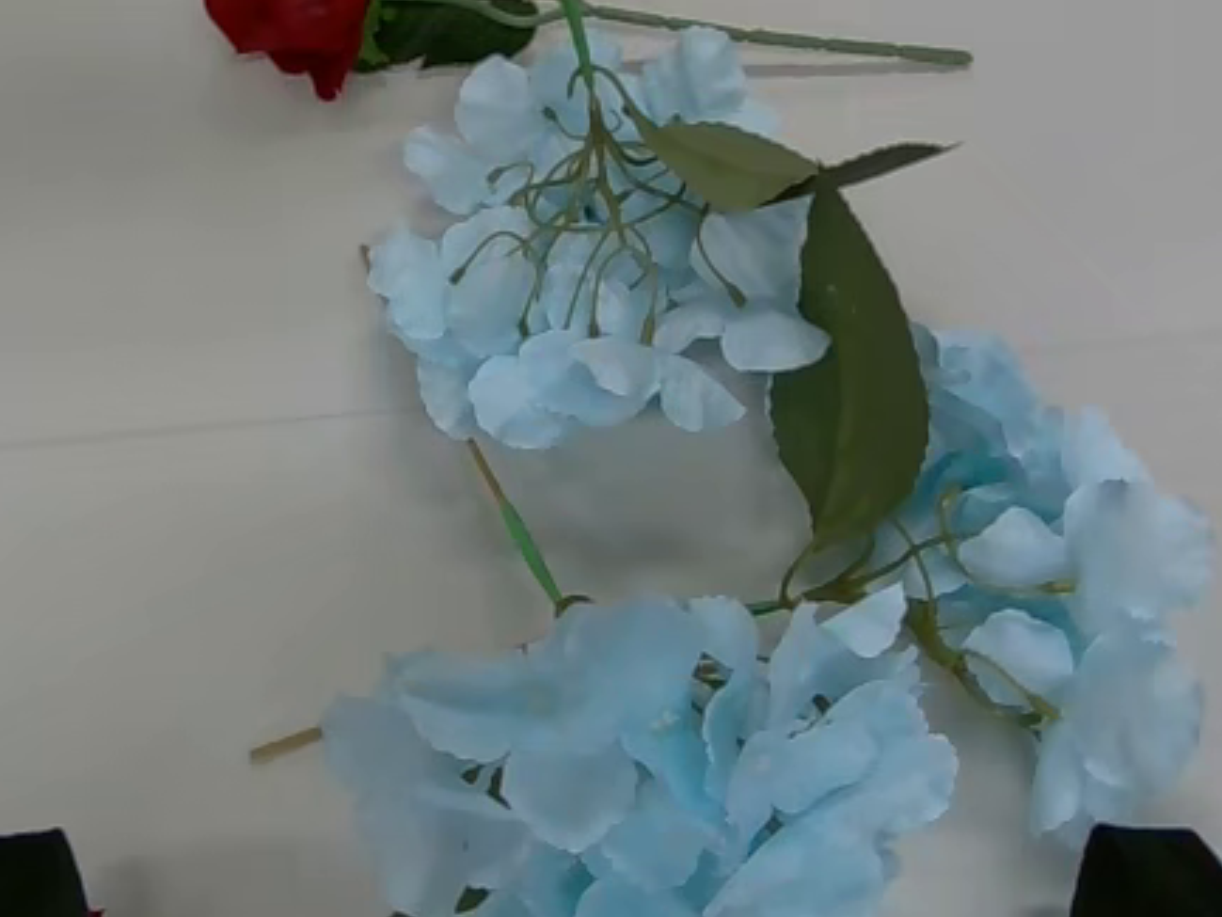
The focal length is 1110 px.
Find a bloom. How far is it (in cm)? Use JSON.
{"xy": [636, 805], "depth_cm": 24.6}
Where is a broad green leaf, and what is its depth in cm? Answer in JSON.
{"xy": [721, 165], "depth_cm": 35.1}
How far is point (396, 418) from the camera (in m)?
0.40
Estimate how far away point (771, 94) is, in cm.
46.2
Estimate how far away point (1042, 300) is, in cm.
41.5
